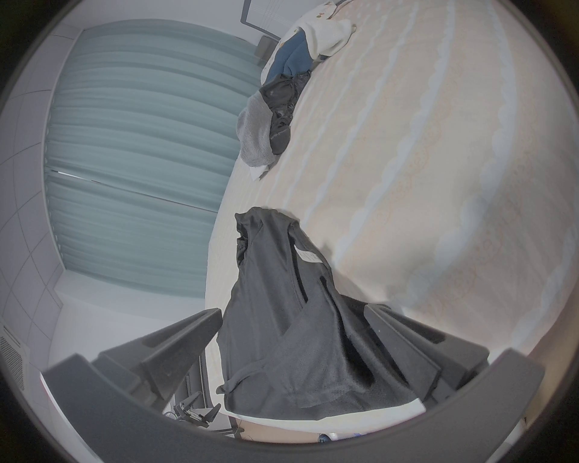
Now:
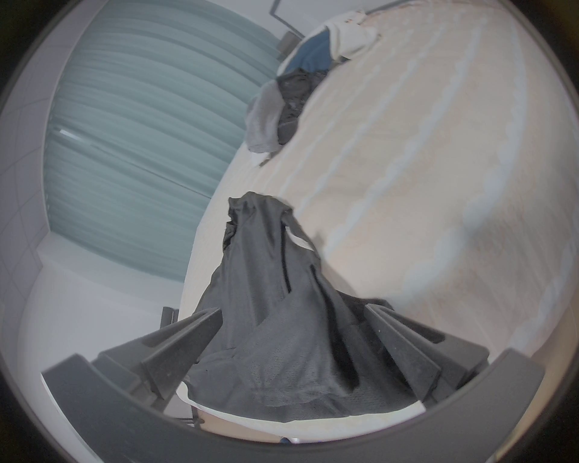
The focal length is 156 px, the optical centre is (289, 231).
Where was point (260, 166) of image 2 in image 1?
[260, 179]
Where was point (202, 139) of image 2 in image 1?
[198, 157]
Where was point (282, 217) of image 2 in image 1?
[289, 231]
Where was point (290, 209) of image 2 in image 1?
[296, 221]
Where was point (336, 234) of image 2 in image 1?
[342, 243]
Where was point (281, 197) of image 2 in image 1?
[285, 210]
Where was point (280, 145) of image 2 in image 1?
[276, 155]
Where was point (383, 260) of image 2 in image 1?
[388, 266]
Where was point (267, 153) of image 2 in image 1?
[265, 166]
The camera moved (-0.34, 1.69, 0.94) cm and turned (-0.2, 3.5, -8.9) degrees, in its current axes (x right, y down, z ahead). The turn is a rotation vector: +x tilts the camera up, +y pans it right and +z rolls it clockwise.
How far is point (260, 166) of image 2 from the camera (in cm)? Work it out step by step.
Same point in image 1: (260, 179)
Lens distortion: small
With the camera's turn undone = (260, 179) rotated by (0.2, -3.5, 8.9) degrees = (259, 173)
Disparity in y = 173 − 166 = 7 px, too small to triangulate
Estimated depth ≈ 41.7 cm
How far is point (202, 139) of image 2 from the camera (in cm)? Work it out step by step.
Same point in image 1: (198, 157)
Lens distortion: too large to triangulate
Estimated depth ≈ 122.4 cm
